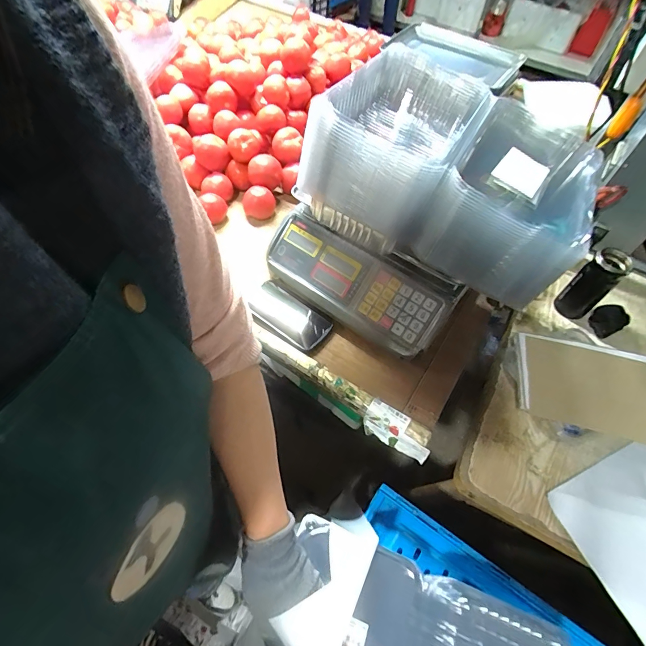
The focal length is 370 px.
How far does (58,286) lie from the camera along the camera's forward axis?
0.152 meters

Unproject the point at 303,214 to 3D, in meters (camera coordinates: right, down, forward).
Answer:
(-0.034, -0.194, 0.665)

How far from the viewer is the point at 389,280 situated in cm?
60.1

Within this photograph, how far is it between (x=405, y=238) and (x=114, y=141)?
1.374 ft

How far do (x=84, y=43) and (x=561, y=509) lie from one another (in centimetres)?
71.4

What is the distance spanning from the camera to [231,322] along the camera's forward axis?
12.20 inches

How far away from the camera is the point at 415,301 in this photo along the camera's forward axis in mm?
584

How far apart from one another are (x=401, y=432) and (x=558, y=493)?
263mm

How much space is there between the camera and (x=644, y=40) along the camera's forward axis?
20.42 inches

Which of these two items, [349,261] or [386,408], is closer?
[386,408]

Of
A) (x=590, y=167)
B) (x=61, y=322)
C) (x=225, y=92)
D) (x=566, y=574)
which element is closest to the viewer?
(x=61, y=322)

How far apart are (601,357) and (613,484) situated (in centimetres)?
19.7

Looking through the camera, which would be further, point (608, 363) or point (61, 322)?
point (608, 363)

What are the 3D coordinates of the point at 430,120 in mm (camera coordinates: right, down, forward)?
(175, -331, 604)

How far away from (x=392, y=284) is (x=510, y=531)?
96.1cm

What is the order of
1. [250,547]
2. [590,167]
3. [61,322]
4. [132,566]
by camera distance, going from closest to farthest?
[61,322] → [132,566] → [250,547] → [590,167]

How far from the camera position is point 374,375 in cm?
59.5

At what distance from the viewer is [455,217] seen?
45.2cm

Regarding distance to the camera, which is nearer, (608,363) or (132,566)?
(132,566)

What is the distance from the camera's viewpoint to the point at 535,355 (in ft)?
2.104

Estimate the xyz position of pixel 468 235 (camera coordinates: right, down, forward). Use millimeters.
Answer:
(182, -110, 462)

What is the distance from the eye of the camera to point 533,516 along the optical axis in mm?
545

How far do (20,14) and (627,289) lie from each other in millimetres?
1000
